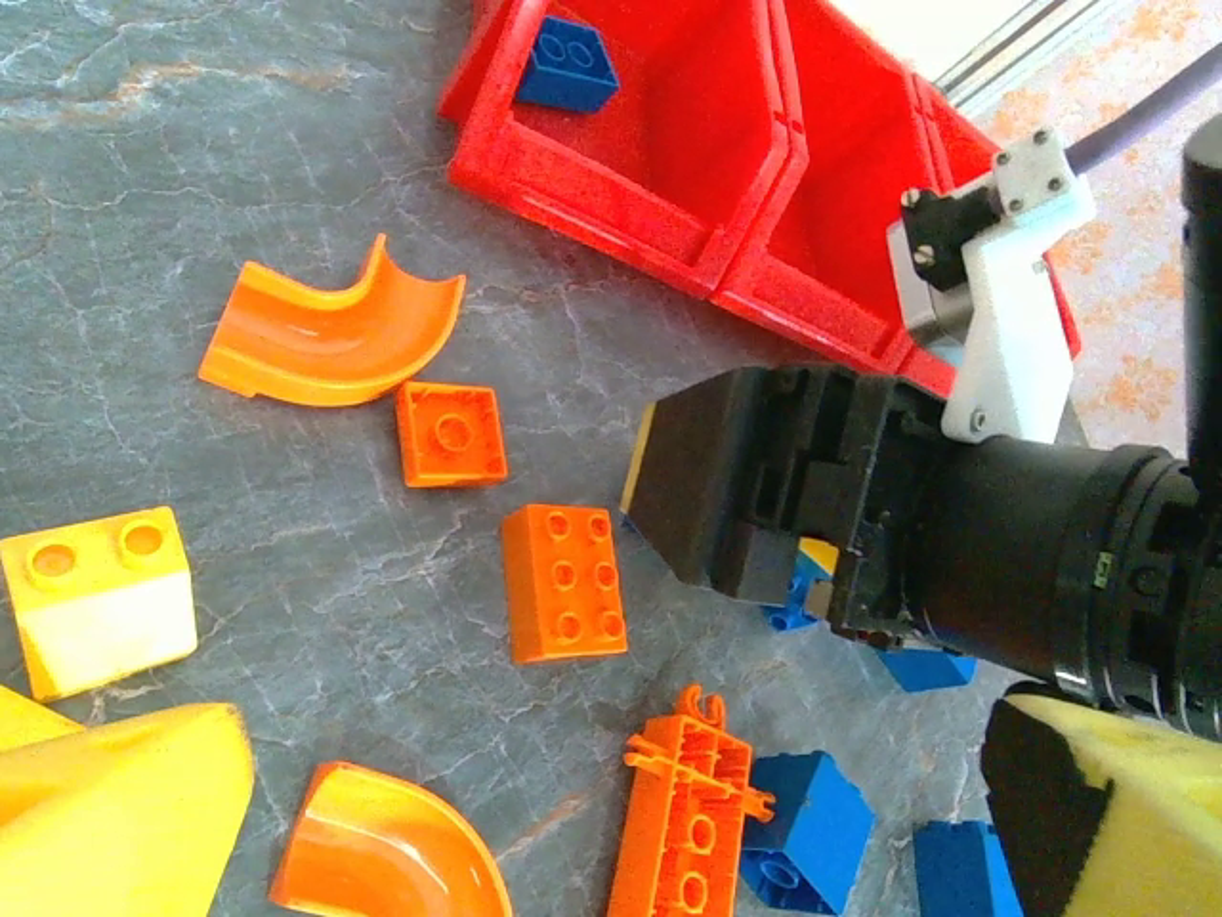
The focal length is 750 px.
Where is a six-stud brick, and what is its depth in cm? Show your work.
Position in the image: (562, 579)
Edge pixels: (553, 506), (570, 658)
Span in pixels = sqrt((570 - 553)^2 + (658 - 506)^2) = 153 px
True span: about 4.7 cm
Distance from the camera = focal length * true span / span in pixels = 750 * 4.7 / 153 = 23.0 cm
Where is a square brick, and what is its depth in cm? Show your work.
Position in the image: (451, 434)
Edge pixels: (399, 437), (502, 429)
Span in pixels = sqrt((502 - 399)^2 + (437 - 429)^2) = 103 px
True span: about 3.4 cm
Distance from the camera = focal length * true span / span in pixels = 750 * 3.4 / 103 = 24.8 cm
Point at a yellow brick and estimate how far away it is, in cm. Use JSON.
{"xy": [96, 602], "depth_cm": 15.5}
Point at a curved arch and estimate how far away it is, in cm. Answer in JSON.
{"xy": [329, 337], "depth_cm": 22.5}
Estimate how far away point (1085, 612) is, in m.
0.151
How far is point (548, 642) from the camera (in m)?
0.225
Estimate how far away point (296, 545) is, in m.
0.211
